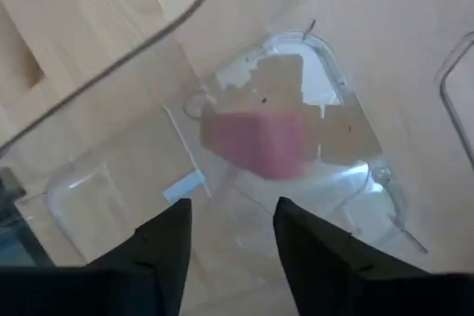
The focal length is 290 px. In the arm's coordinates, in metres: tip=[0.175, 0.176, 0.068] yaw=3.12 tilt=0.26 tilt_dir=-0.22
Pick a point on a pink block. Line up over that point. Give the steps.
Pink block: pixel (260, 140)
Going straight down, the gripper lands at: (256, 153)
Gap right in the image ≈ 0.002 m
Gap up in the image ≈ 0.008 m
Image right, in the arm's axes = (cos(yaw), sin(yaw)) = (cos(3.12), sin(3.12)) = (-1.000, 0.022)
Image up, in the arm's axes = (-sin(yaw), cos(yaw)) = (-0.022, -1.000)
Move = gap right × image right + gap up × image up = 0.002 × (-1.000, 0.022) + 0.008 × (-0.022, -1.000) = (-0.002, -0.008) m
New position = tip + move = (0.175, 0.176) + (-0.002, -0.008) = (0.173, 0.168) m
Length of the move = √((-0.002)² + (-0.008)²) = 0.008 m
Lined up before the move (within 0.02 m)? 0.008 < 0.02, so yes
